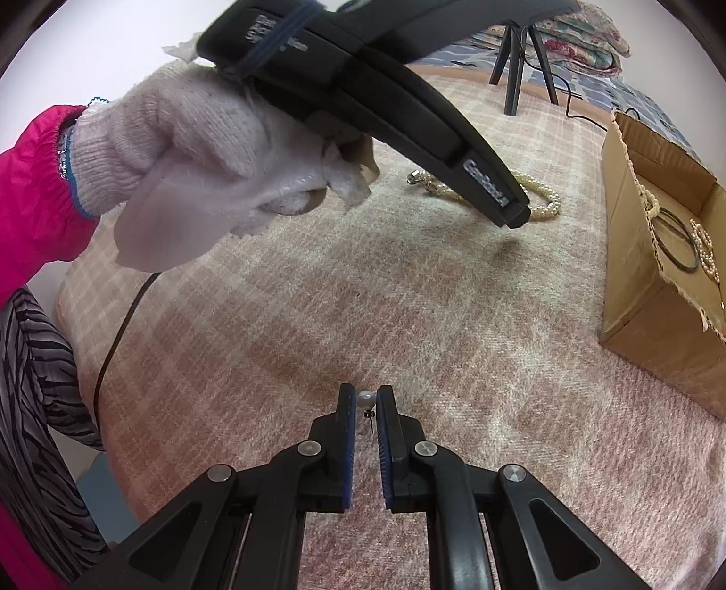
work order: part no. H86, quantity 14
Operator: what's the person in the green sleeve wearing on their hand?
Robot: a whitish knit glove, but the sleeve is pink
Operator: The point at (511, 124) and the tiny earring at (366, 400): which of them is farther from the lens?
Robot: In terms of distance to the camera, between the point at (511, 124) and the tiny earring at (366, 400) the larger belongs to the point at (511, 124).
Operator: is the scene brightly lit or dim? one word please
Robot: bright
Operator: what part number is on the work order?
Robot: the part number is H86.
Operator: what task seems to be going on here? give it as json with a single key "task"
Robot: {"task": "picking up small pearl jewelry with a gripper"}
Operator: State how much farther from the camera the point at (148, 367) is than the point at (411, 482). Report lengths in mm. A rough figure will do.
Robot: The depth of the point at (148, 367) minus the depth of the point at (411, 482) comes out to 100 millimetres.
